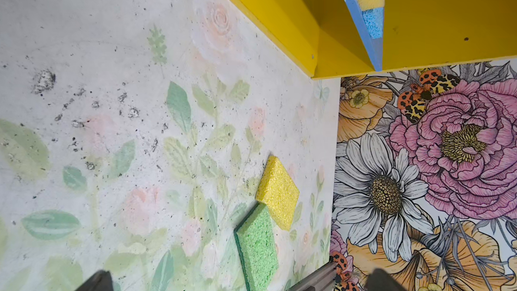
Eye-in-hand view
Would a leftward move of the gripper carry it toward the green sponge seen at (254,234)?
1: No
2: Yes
1
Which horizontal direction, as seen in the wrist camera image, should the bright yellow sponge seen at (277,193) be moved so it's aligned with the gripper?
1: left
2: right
1
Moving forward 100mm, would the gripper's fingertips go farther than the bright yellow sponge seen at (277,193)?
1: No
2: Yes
1
